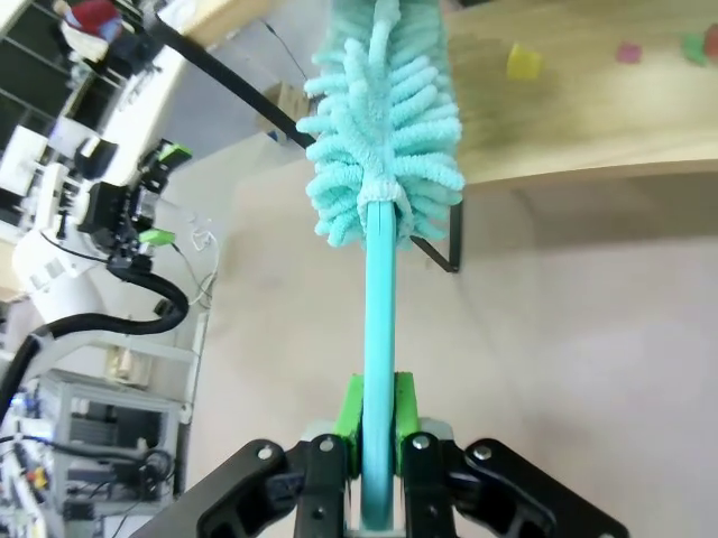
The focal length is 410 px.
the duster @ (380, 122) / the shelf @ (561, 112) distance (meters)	0.170
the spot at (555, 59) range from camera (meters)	0.243
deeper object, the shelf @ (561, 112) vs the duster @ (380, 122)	shelf
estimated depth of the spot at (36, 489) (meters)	1.258
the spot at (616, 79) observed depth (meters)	0.213
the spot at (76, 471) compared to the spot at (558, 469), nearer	spot at (558, 469)
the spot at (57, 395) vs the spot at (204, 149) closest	spot at (57, 395)
